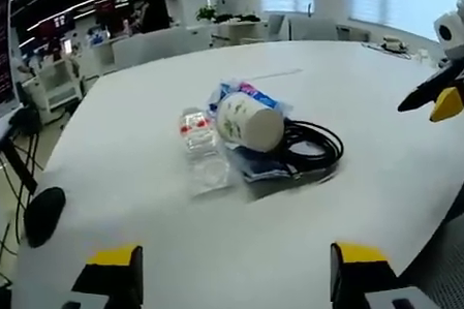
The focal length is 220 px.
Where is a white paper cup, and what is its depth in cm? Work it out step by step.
Location: (249, 124)
Opposite edges: (242, 145), (257, 102)
Size in the image = √((257 - 242)² + (145 - 102)²) = 46 px
True size ≈ 5.4 cm
Depth = focal length × true size / size in the image = 220 × 5.4 / 46 = 25.8 cm
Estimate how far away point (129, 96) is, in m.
0.595
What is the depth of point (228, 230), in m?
0.224
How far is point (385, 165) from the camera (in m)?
0.283
